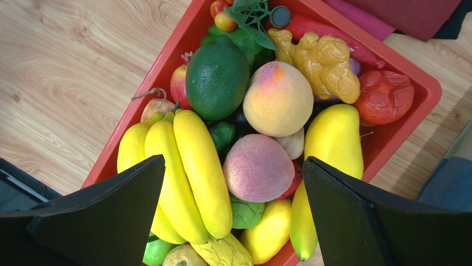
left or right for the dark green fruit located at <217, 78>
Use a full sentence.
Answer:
Aligning the TCP with the dark green fruit located at <217, 78> requires a shift to the left.
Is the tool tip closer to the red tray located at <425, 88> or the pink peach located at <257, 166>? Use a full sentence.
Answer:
Measured against the red tray located at <425, 88> and the pink peach located at <257, 166>, the gripper tips sit closer to the pink peach.
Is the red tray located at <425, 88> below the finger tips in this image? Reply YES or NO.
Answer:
NO.
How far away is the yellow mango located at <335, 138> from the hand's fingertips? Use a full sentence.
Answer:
The gap from the gripper tips to the yellow mango located at <335, 138> is around 0.152m.
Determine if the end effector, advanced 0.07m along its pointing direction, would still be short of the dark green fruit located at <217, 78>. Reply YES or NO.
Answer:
YES.
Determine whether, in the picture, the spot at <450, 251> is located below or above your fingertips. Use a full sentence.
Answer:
In the picture, the spot at <450, 251> is below the fingertips.
